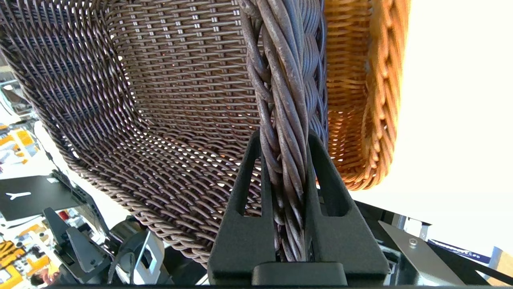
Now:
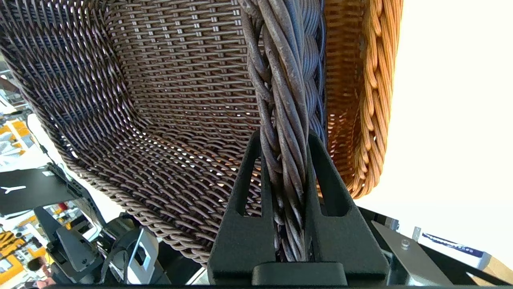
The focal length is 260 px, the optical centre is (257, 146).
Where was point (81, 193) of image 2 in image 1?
[86, 199]
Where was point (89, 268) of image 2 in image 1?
[97, 270]
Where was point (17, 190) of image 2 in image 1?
[22, 197]
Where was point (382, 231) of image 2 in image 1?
[388, 230]
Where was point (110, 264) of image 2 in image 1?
[117, 267]
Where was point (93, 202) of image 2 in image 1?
[97, 209]
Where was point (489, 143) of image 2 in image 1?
[496, 139]
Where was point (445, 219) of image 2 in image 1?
[454, 217]
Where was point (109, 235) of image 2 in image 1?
[115, 238]
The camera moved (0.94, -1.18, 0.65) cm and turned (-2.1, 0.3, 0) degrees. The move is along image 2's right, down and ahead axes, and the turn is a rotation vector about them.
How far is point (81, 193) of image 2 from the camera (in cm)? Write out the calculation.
Match in image 1: (86, 199)
Lens distortion: small
Corrected for the turn = (86, 199) rotated by (2.1, -0.3, 0) degrees = (85, 189)
Shift in x = 85 - 81 = 4 px, too small to triangulate
Depth by eye ~ 105.6 cm
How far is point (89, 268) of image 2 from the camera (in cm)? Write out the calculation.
Match in image 1: (97, 270)
Lens distortion: small
Corrected for the turn = (97, 270) rotated by (2.1, -0.3, 0) degrees = (98, 259)
Shift in x = 98 - 89 = 9 px, too small to triangulate
Depth by eye ~ 41.3 cm
